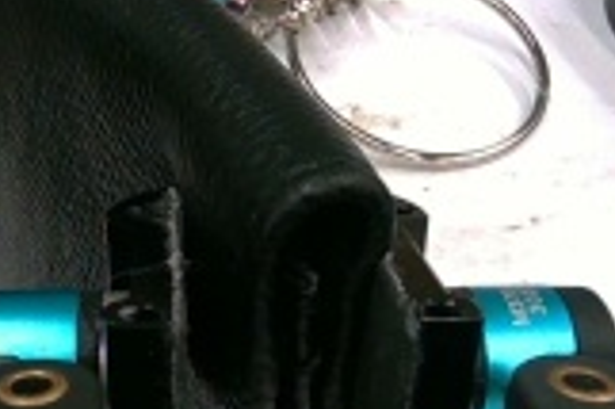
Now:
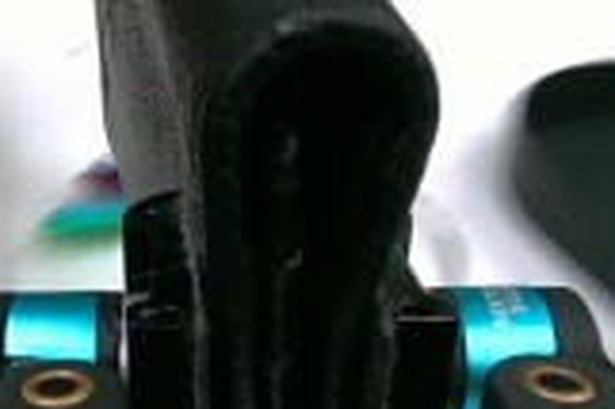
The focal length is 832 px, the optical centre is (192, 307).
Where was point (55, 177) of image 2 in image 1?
out of view
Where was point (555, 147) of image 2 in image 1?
out of view
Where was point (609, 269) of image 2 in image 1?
out of view
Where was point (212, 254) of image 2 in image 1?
on the gripper
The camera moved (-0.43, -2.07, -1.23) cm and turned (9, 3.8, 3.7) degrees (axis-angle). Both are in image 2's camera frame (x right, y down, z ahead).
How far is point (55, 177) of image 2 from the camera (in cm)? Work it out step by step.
In image 1: out of view, so can't triangulate
Depth by eye ≈ 36.0 cm
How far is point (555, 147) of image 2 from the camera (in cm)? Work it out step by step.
In image 1: out of view, so can't triangulate
Depth by eye ≈ 36.5 cm
